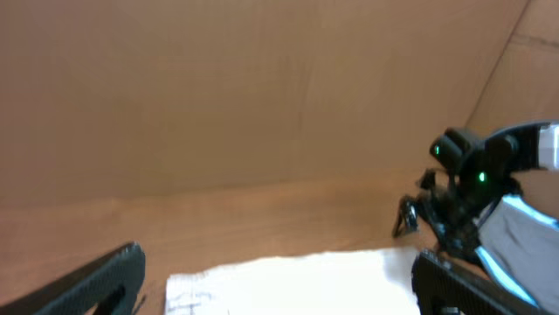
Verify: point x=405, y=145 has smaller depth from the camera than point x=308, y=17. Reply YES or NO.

NO

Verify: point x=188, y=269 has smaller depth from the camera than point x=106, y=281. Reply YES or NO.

NO

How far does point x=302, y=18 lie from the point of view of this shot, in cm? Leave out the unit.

58.6

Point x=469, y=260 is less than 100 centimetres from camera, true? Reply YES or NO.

YES

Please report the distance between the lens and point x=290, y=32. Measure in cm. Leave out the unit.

59.3

